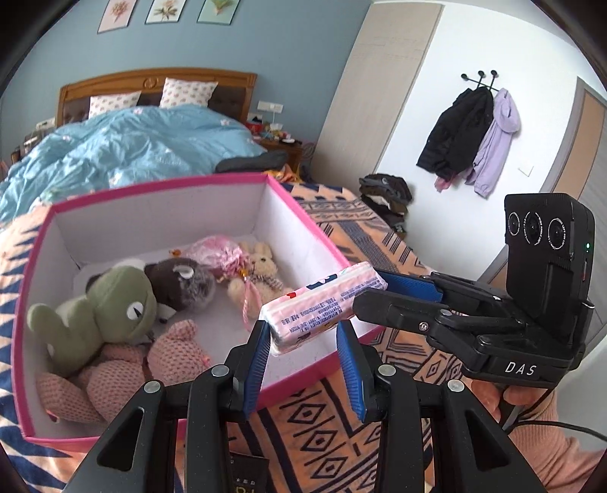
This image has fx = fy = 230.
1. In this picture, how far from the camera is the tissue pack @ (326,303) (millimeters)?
123 mm
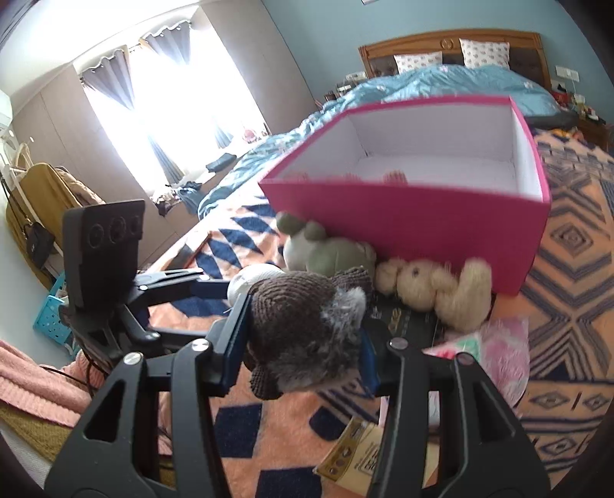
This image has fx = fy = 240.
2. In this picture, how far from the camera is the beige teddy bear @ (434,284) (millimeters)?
142 mm
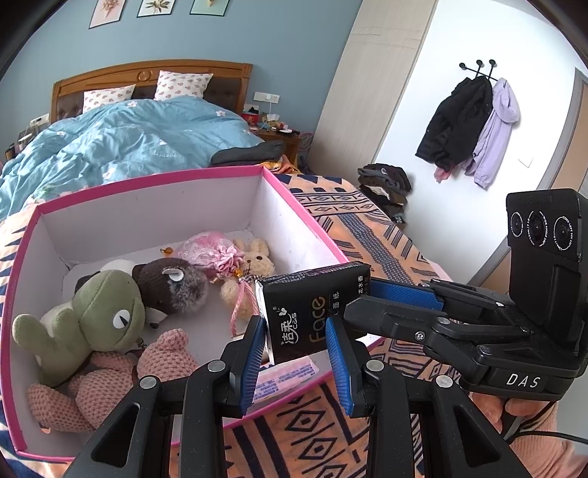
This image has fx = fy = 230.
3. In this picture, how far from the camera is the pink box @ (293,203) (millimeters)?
241 mm
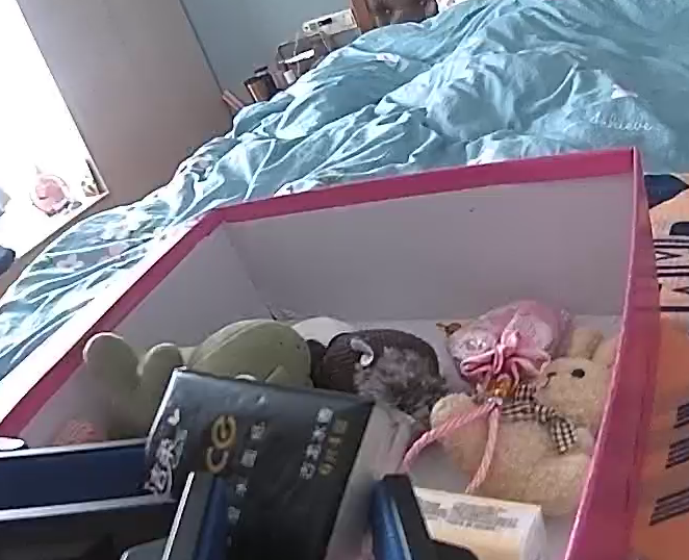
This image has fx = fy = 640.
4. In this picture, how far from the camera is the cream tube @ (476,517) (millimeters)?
213 mm
